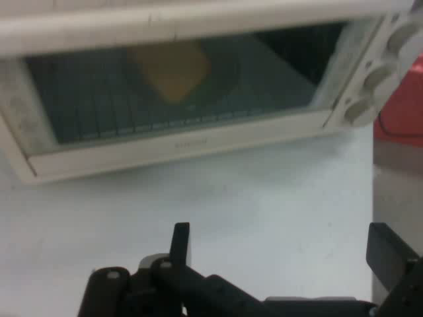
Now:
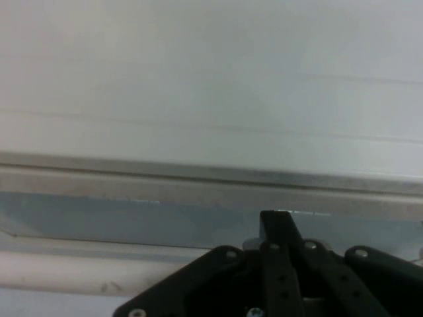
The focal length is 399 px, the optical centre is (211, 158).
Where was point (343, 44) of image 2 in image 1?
out of view
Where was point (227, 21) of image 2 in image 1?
out of view
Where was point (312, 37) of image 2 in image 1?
out of view
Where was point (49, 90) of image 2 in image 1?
out of view
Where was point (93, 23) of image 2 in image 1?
out of view
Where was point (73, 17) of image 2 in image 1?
out of view
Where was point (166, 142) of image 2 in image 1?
out of view
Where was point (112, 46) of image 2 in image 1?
out of view
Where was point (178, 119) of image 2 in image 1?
out of view
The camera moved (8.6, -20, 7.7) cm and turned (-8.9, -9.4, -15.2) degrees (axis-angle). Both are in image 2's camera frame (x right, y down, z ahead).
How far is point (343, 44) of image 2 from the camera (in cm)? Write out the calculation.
Same point in image 1: out of view, so can't triangulate
Depth ≈ 23.4 cm
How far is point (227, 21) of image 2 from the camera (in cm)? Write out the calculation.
Same point in image 1: out of view, so can't triangulate
Depth ≈ 23.7 cm
